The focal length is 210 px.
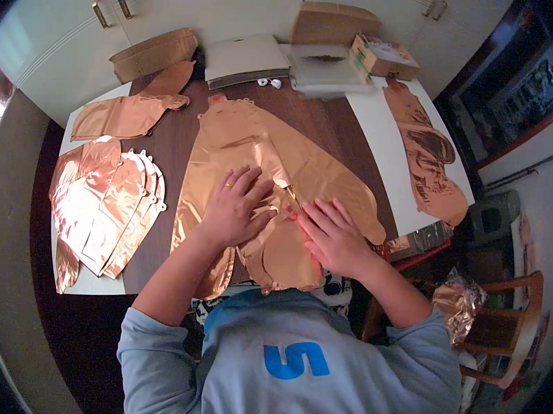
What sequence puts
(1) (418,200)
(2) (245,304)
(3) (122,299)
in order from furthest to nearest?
(2) (245,304)
(1) (418,200)
(3) (122,299)

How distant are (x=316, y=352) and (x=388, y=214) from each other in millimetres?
298

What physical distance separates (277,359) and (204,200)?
0.286 meters

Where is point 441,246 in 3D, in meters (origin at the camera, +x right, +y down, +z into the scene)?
(0.685, 0.171, 0.675)

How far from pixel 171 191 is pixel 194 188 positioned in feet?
0.156

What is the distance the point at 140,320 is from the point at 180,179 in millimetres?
265

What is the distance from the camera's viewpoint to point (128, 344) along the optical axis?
19.3 cm

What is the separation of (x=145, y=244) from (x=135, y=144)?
227 millimetres

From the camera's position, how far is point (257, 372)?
0.199 m

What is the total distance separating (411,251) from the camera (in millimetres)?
707

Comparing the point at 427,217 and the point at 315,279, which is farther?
the point at 427,217

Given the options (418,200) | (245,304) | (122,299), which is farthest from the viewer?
(245,304)

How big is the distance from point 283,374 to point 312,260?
19.7 cm

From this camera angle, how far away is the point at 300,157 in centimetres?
40.2

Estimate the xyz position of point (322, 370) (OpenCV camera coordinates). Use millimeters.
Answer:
(57, 198, 195)

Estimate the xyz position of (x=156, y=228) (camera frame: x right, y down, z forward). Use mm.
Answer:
(-226, 42, 353)

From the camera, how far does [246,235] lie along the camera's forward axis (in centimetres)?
33.7

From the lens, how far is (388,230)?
38.2cm

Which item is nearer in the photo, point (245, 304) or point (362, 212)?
point (362, 212)

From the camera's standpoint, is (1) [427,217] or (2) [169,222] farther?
(1) [427,217]

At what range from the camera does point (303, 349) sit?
0.234 metres

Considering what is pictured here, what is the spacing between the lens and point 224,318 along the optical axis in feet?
1.346

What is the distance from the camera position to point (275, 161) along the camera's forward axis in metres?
0.394
